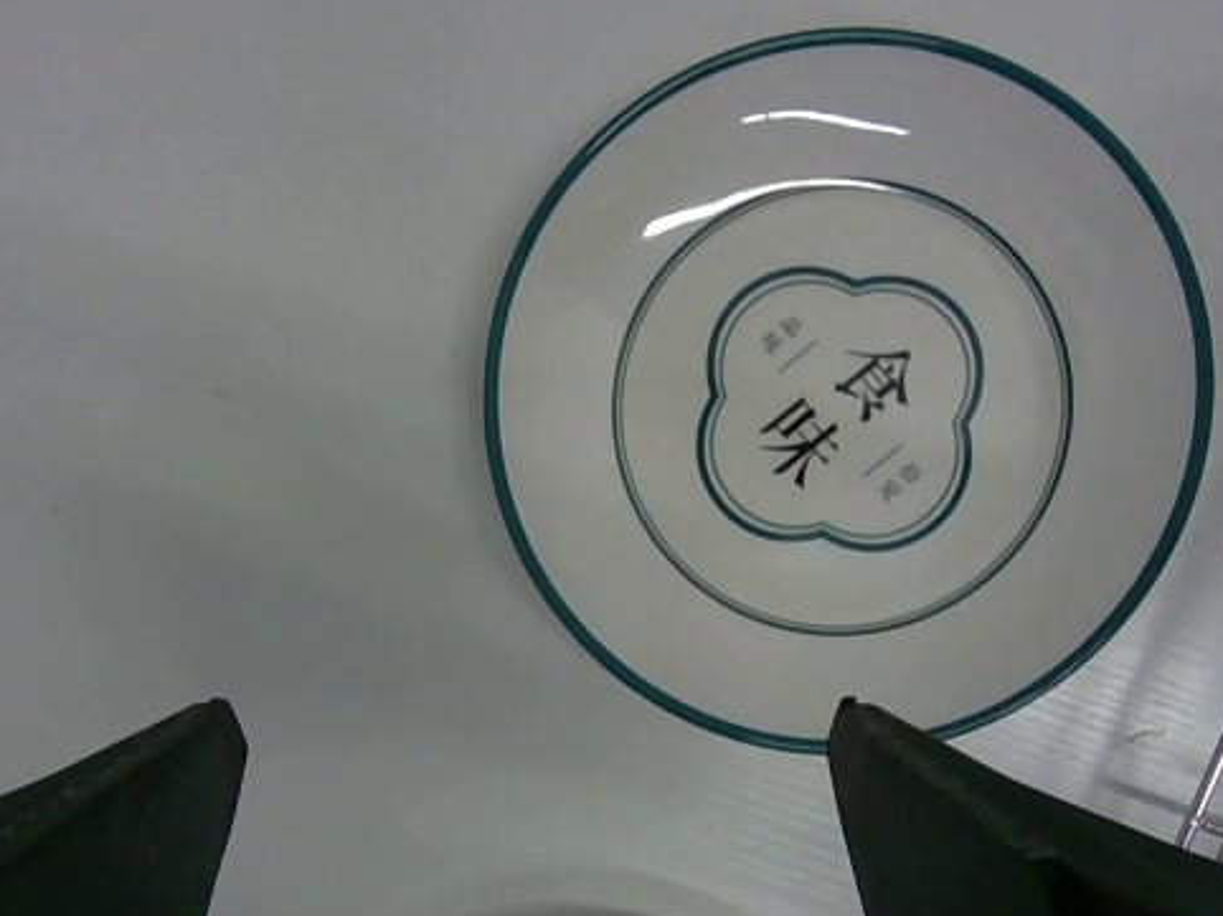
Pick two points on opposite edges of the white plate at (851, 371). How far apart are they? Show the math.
Real size ~ 20.3 cm
Opposite edges: (488, 428), (1209, 345)
Apparent size = sqrt((1209 - 488)**2 + (428 - 345)**2) = 726 px
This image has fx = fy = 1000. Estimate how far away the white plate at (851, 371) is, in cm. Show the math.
Distance from the camera = focal length * real size / apparent size = 1000 * 20.3 / 726 = 28.0 cm
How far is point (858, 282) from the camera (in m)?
0.289
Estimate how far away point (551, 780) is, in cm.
30.8
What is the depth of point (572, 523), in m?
0.297
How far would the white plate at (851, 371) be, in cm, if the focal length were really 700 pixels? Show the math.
Distance from the camera = focal length * real size / apparent size = 700 * 20.3 / 726 = 19.6 cm
